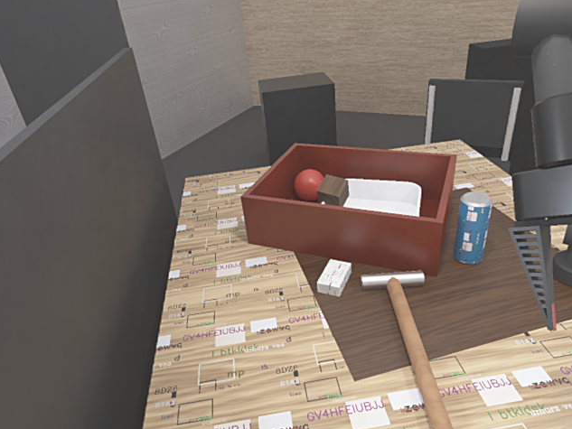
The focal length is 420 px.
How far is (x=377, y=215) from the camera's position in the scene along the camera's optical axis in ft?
2.531

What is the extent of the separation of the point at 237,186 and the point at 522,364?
812 millimetres

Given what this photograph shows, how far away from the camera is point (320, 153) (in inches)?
42.64

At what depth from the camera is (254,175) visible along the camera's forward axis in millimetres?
1246

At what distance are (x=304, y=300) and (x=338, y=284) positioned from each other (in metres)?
0.069

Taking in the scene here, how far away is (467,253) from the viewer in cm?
79.6

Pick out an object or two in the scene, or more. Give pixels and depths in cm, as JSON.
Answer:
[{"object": "box", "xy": [334, 277], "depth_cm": 77.9}, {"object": "block", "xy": [333, 191], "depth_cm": 92.5}, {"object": "hammer", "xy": [413, 340], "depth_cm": 63.4}, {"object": "can", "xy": [472, 227], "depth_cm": 76.6}]

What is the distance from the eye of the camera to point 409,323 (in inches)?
26.12

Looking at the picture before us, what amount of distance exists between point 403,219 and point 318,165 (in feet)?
1.296

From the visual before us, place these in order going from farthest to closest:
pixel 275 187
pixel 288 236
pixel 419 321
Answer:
pixel 275 187, pixel 288 236, pixel 419 321

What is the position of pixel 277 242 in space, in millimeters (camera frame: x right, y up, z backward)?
(-17, -60, -904)

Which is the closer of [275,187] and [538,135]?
[538,135]

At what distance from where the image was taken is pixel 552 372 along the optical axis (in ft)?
1.956

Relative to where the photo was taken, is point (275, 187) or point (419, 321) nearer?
point (419, 321)

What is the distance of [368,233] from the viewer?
80.0 cm

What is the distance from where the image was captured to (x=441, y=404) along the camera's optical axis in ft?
1.785

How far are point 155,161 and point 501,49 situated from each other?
212.5cm

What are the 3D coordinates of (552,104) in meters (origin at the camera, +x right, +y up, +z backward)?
(0.223, 0.092, -0.352)
